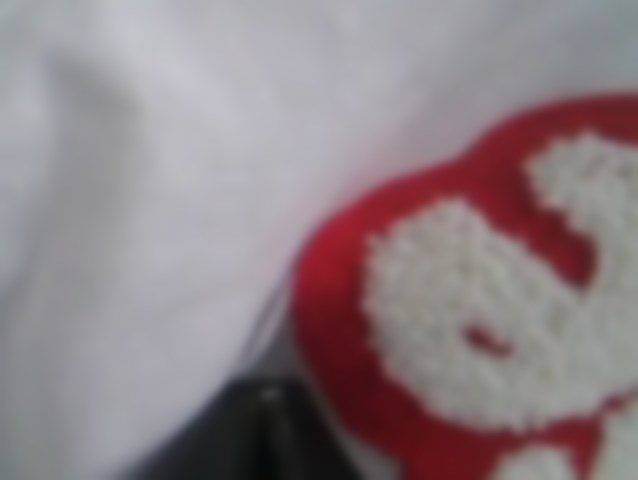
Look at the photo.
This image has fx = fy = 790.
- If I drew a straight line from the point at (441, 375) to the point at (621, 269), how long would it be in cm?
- ~3 cm
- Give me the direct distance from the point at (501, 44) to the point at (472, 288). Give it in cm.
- ~4 cm
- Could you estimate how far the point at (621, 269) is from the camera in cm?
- ~12 cm
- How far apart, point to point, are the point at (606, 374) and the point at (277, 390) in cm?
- ~5 cm
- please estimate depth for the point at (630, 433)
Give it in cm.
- ~12 cm
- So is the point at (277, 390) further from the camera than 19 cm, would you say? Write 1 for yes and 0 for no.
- 0
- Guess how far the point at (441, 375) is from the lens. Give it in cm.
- ~12 cm
